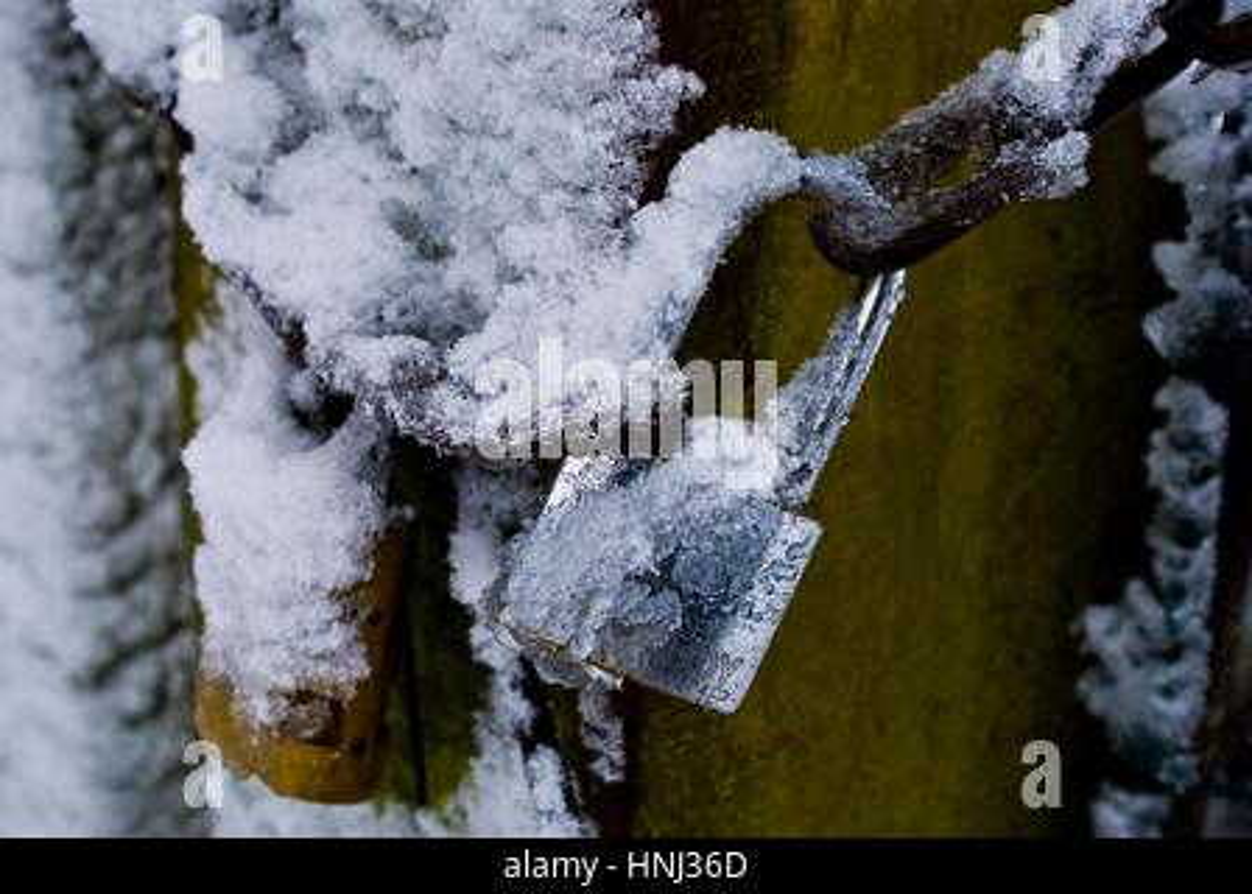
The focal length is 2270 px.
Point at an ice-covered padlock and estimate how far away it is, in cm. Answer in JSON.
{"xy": [688, 543], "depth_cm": 36.6}
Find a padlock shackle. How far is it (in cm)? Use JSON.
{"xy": [831, 386], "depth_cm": 37.1}
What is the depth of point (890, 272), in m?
0.367
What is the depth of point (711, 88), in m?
0.373
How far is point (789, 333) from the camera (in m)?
0.405
